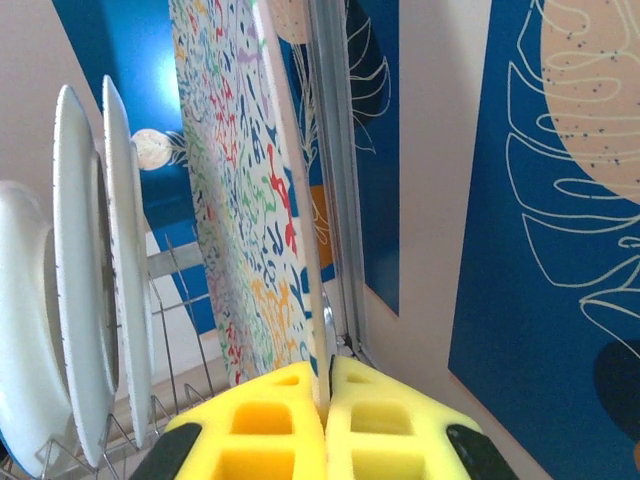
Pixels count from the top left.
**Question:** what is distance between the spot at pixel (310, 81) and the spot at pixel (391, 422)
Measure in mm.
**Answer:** ~503 millimeters

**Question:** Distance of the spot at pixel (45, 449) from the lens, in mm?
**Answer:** ~219 millimeters

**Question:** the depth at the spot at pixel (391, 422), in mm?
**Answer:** ~72 millimeters

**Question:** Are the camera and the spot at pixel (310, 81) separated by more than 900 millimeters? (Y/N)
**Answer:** N

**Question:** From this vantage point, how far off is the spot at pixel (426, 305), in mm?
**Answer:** ~523 millimeters

